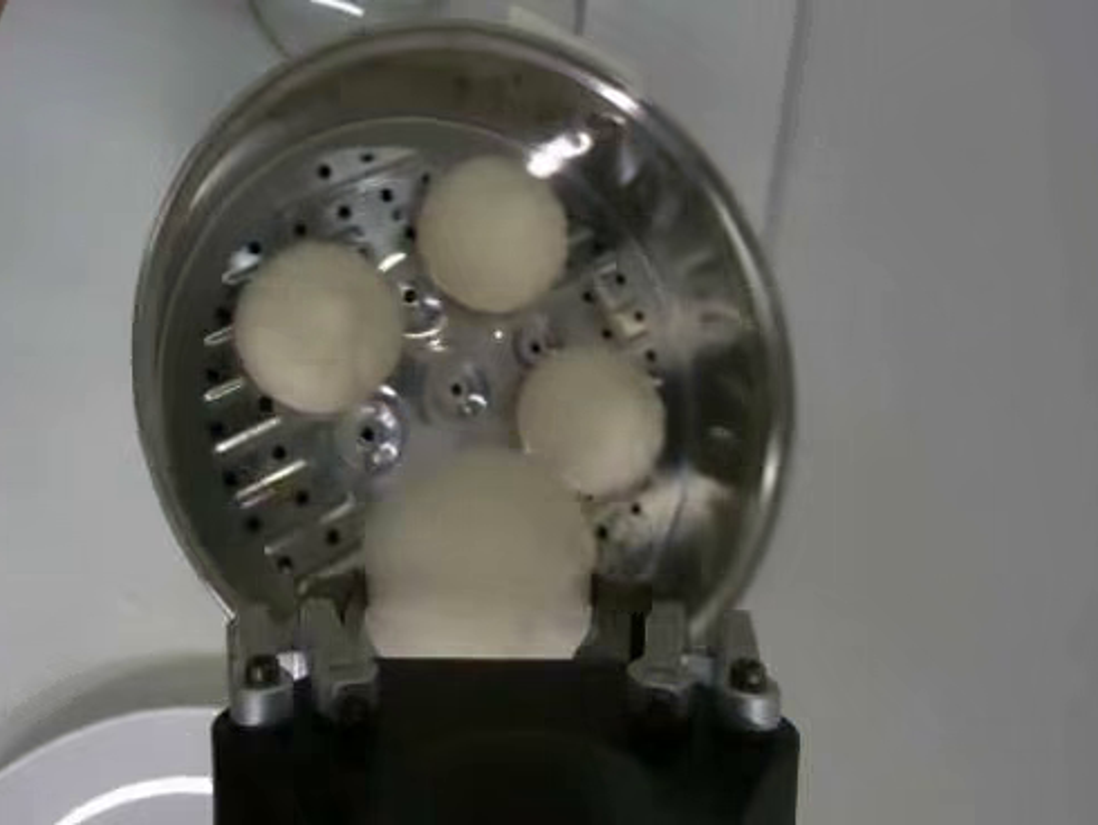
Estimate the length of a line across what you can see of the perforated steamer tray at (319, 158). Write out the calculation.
Actual size ≈ 28.2 cm
Edge pixels: (138, 307), (785, 339)
Apparent size = √((785 - 138)² + (339 - 307)²) = 648 px
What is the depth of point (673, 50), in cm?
62.8
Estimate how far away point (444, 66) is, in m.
0.330
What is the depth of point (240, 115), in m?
0.281
